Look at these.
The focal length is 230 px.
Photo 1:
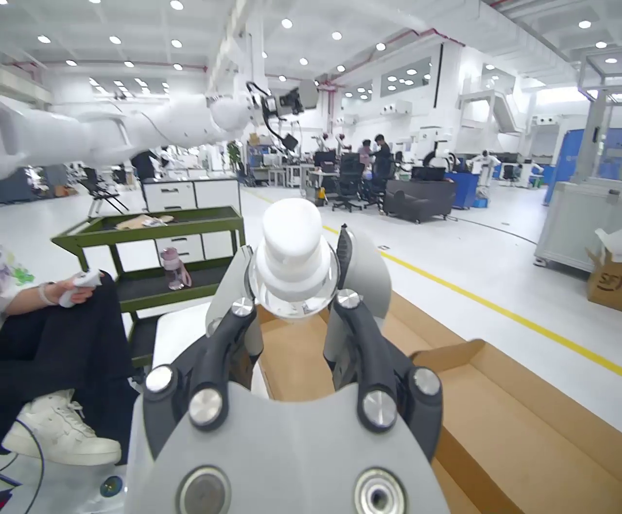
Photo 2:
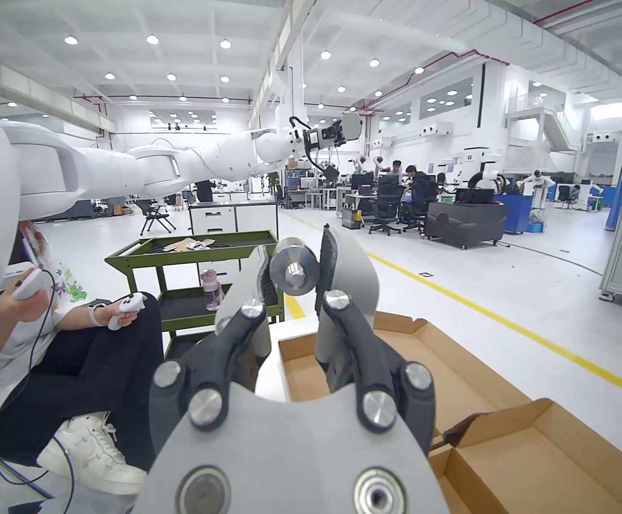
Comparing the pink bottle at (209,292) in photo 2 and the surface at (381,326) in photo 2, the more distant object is the pink bottle at (209,292) in photo 2.
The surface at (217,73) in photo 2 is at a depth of 5.47 m.
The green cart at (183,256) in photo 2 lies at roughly 0.97 m from the camera.
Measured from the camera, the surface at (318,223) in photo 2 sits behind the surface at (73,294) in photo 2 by 4.44 m.
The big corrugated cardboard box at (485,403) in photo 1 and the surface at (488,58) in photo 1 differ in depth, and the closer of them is the big corrugated cardboard box at (485,403) in photo 1.
